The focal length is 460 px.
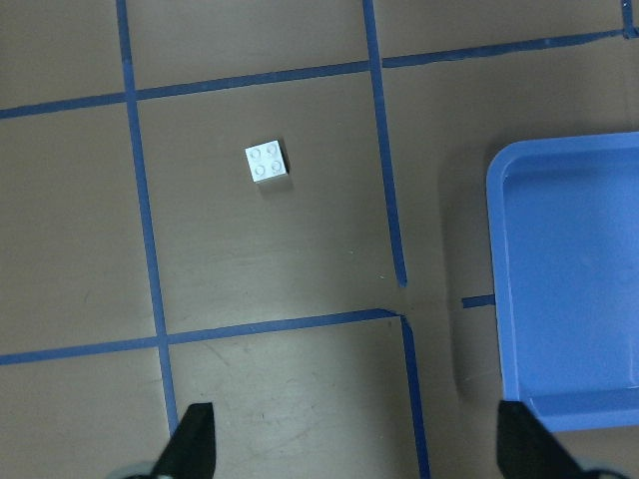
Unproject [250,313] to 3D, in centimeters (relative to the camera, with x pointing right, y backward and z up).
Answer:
(-7.1, -45.5, -7.1)

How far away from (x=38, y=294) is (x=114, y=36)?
0.27 meters

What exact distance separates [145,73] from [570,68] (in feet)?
1.35

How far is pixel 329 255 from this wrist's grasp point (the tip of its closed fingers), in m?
0.29

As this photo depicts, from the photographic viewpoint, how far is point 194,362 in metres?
0.46

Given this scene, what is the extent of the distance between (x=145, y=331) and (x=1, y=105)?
265 millimetres

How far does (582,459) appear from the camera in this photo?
1.482 ft

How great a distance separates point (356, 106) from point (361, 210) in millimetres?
100

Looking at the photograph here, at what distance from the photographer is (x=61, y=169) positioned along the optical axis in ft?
1.50

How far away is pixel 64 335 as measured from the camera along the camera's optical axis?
0.46m

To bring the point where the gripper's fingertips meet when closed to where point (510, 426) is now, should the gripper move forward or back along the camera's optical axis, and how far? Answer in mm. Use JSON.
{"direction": "back", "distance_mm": 25}

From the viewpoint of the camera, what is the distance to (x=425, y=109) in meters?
0.45

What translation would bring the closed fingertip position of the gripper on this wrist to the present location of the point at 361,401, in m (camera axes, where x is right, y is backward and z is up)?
(0.027, -0.294, -0.100)

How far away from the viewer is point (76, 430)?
0.46m

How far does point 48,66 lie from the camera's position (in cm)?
45.3

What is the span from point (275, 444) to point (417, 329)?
0.18m

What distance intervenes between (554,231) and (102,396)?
0.47 meters

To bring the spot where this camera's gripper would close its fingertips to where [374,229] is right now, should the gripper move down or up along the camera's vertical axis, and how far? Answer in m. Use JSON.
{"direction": "up", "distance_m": 0.070}

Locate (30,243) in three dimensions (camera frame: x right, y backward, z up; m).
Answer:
(-0.289, -0.458, -0.003)

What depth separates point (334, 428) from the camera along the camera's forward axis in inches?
17.95

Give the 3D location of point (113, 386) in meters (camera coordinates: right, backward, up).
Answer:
(-0.207, -0.460, -0.144)

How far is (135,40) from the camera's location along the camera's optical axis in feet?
1.48
